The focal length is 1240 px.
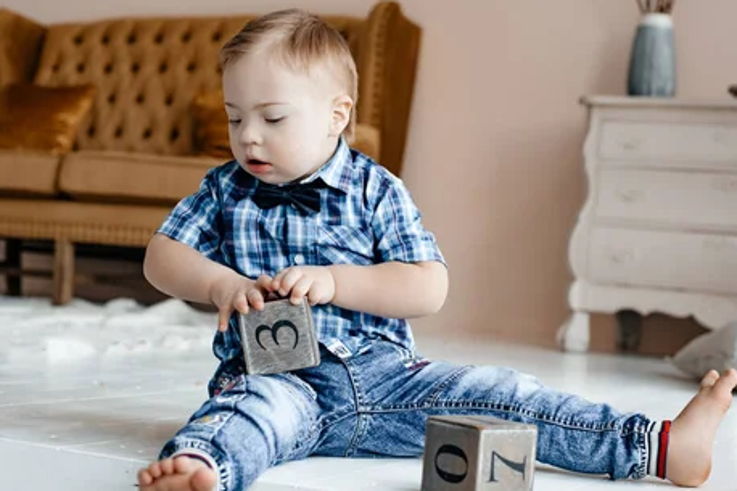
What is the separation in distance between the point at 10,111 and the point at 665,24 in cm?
247

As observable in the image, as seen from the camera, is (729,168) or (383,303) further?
(729,168)

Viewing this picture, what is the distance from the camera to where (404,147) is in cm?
460

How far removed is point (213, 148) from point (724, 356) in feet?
7.03

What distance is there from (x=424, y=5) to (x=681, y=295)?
1.59 m

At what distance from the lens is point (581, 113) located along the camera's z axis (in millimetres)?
4301

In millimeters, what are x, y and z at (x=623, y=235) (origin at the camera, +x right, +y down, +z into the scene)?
(758, -29, 3691)

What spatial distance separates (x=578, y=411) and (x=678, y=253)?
2.29 m

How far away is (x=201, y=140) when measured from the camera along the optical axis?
14.8 feet

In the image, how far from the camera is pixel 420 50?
181 inches

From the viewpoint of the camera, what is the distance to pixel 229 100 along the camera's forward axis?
144 cm

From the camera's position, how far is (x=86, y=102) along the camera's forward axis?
4.77 meters

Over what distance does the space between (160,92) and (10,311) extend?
4.58 ft

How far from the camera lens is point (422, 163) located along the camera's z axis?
461 cm

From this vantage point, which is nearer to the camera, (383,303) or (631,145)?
(383,303)

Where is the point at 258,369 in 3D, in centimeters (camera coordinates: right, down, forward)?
(-13, 14, 142)

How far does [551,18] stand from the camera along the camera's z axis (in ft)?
14.3

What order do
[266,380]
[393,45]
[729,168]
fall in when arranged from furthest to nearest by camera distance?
1. [393,45]
2. [729,168]
3. [266,380]

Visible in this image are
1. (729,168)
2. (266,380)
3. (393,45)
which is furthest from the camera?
(393,45)

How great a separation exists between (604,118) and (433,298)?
93.8 inches

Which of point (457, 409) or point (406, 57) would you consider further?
point (406, 57)

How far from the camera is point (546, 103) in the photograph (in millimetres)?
4371

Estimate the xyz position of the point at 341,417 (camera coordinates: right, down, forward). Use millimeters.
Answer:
(-31, 204, 1466)
